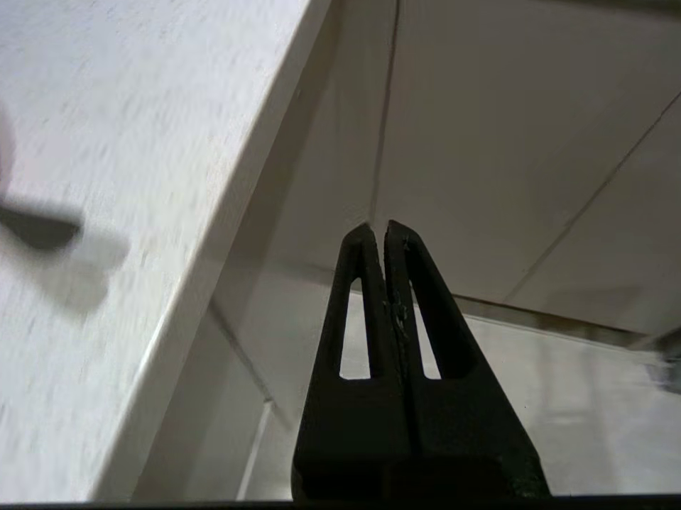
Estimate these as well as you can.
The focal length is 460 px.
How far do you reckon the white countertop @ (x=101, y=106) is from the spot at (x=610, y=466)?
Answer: 115 centimetres
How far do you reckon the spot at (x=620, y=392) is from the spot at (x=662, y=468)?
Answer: 17 centimetres
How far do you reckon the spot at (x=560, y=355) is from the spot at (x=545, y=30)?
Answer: 83 centimetres
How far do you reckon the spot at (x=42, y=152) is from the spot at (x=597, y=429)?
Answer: 115 centimetres
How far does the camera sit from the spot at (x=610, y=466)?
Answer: 98 centimetres
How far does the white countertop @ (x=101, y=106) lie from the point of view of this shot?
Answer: 24 centimetres
